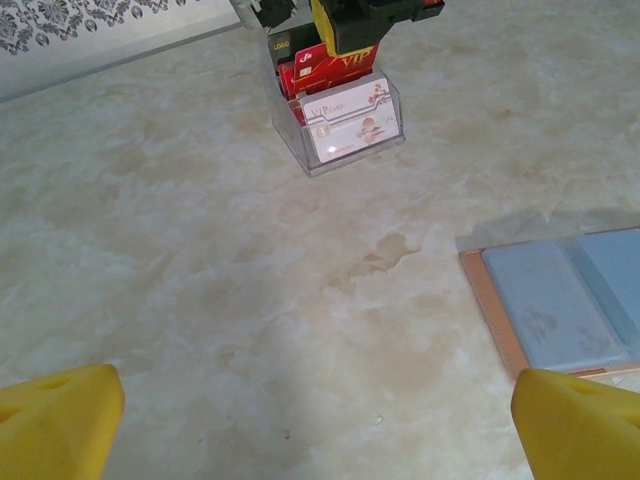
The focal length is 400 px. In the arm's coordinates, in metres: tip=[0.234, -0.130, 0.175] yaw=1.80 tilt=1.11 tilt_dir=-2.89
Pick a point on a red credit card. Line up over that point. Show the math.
Red credit card: at (318, 72)
Going straight down, the gripper lands at: (327, 476)
Error right in the image ~ -0.004 m
Error up in the image ~ 0.310 m
Image right, in the arm's axes = (cos(yaw), sin(yaw)) = (cos(1.80), sin(1.80)) = (-0.227, 0.974)
Image up, in the arm's axes = (-sin(yaw), cos(yaw)) = (-0.974, -0.227)
Move = error right * image right + error up * image up = -0.004 * (-0.227, 0.974) + 0.310 * (-0.974, -0.227) = (-0.301, -0.074) m
New position = tip + move = (0.234, -0.130) + (-0.301, -0.074) = (-0.067, -0.204) m
Distance to move = sqrt((-0.301)**2 + (-0.074)**2) = 0.310 m
Lined up before moving (within 0.02 m)? 0.310 >= 0.02, so no
